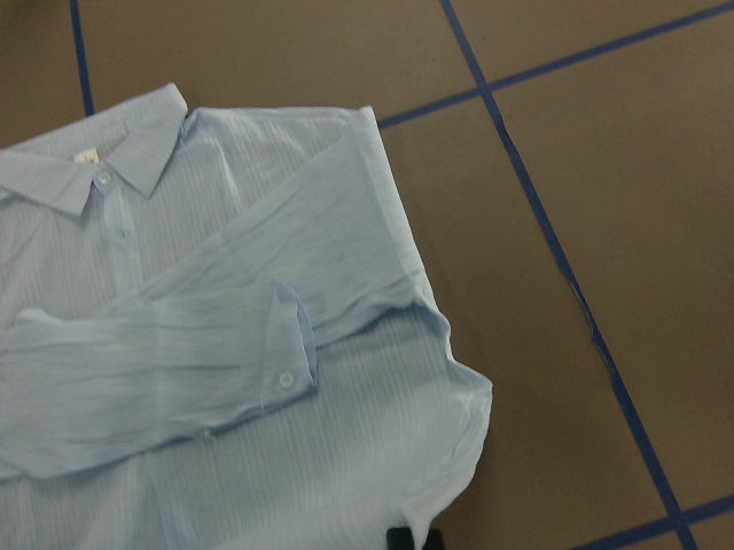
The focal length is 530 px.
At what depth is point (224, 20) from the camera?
0.589 meters

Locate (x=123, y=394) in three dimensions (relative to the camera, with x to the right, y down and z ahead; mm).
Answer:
(-215, 107, 465)

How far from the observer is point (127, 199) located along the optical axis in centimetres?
52.6

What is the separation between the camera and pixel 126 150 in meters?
0.546

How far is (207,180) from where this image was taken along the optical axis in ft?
1.715

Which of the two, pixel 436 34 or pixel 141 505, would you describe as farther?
pixel 436 34

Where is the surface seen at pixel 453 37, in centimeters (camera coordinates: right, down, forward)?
(8.7, -24.2, 54.4)

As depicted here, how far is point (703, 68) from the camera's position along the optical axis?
0.498 metres

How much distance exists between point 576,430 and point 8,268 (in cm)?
53.8

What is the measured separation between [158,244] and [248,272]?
0.094 metres

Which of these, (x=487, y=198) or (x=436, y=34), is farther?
(x=436, y=34)

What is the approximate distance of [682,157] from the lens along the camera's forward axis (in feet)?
1.551

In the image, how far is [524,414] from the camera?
0.422 meters

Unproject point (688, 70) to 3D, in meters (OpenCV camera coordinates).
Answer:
(0.302, -0.192, 0.499)

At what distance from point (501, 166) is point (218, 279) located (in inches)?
11.08

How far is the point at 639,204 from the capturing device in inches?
18.28

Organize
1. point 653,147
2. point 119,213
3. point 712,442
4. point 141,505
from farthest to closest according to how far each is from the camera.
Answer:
point 119,213, point 653,147, point 141,505, point 712,442

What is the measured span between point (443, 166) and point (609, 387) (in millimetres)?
240

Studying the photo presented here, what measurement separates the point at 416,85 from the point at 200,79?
0.762ft

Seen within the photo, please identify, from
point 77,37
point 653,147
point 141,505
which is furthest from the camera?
point 77,37

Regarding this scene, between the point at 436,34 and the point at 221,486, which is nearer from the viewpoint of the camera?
the point at 221,486

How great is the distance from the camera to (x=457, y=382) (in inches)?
16.83

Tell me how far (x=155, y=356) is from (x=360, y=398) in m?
0.188
